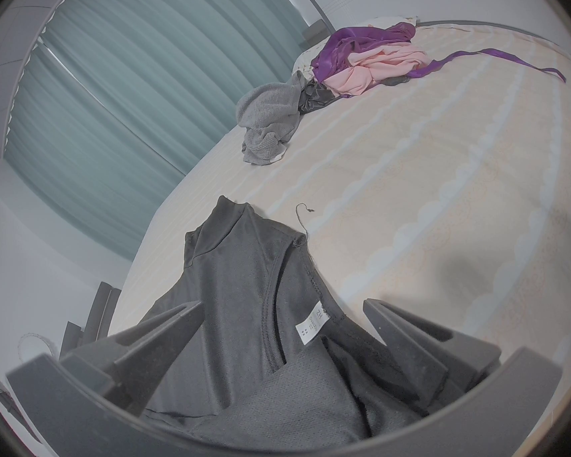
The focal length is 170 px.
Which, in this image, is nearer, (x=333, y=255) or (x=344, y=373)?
(x=344, y=373)

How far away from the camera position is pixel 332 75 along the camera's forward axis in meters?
0.286

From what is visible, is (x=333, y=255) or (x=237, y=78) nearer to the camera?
(x=333, y=255)

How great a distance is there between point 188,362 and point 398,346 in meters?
0.243

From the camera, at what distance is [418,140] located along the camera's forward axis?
152 millimetres

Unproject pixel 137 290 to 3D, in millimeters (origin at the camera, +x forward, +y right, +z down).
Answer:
(472, -519, 227)

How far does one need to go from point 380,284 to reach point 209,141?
161.0 centimetres

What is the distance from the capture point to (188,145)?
127.9 centimetres

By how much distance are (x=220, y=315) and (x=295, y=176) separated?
0.215m

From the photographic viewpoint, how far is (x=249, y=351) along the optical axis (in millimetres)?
142

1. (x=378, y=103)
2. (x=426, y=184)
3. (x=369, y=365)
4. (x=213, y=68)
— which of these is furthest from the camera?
(x=213, y=68)

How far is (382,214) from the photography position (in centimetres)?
14.4

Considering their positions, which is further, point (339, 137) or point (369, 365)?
point (339, 137)

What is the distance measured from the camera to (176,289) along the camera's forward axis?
0.926ft

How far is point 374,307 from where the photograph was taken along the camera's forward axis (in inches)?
3.31

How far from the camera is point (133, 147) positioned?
1117mm

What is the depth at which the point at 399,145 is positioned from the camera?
0.544 ft

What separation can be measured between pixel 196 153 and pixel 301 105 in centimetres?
133.6

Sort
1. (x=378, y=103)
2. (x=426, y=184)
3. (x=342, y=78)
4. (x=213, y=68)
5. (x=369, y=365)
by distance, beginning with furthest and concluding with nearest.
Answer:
(x=213, y=68) > (x=342, y=78) > (x=378, y=103) > (x=426, y=184) > (x=369, y=365)

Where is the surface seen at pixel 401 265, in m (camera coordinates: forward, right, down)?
(0.115, 0.087, 0.028)

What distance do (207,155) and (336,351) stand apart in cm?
118.0

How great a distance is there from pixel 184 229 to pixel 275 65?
4.893 feet

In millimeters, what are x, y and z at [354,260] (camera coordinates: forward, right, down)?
(140, 58, 27)
